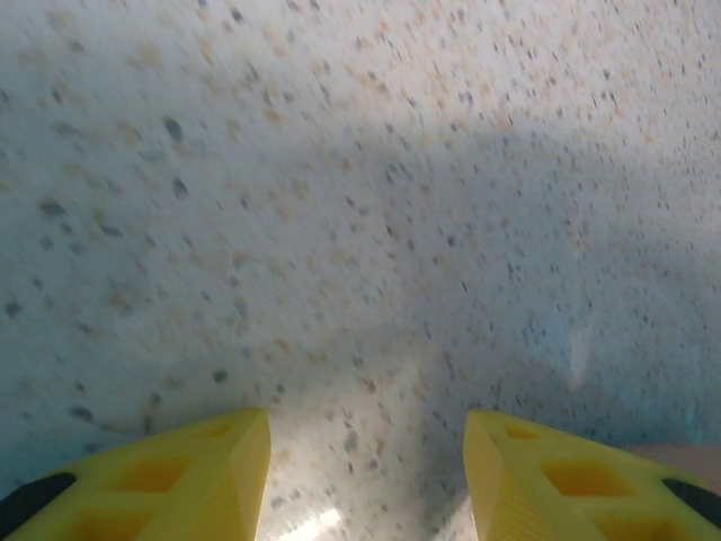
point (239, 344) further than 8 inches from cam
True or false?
False.
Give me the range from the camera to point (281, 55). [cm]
Around 10.1 centimeters.
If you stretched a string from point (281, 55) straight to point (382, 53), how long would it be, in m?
That's roughly 0.030 meters.
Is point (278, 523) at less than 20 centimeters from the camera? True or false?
True.
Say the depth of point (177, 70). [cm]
Looks like 8.9 centimeters.
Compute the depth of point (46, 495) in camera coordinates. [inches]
It's 2.3 inches away.
